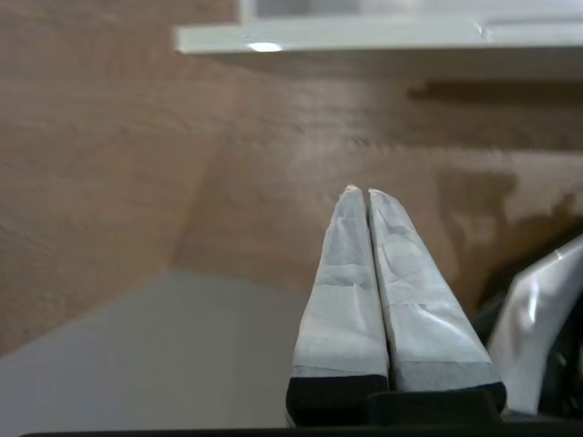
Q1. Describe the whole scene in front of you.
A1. My two tapered fingers, wrapped in pale wrinkled material, are close together and point over a brown wood-grain surface. A white ledge or panel edge runs along the top, and a plain grey-white area fills the lower left. On the right there are shadows and a blurry, shiny white and black object.

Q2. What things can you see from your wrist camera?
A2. I can see my two pale wrapped gripper fingers, a brown wood-grain surface, a white ledge or panel edge, a plain grey-white area and a blurry shiny white and black object.

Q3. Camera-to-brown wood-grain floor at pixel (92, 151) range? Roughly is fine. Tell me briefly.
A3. It's roughly 115 cm from the lens.

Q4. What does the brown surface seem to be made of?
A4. Wood, or a wood-look laminate

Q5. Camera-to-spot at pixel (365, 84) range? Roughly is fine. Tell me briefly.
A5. It's about 85 cm away.

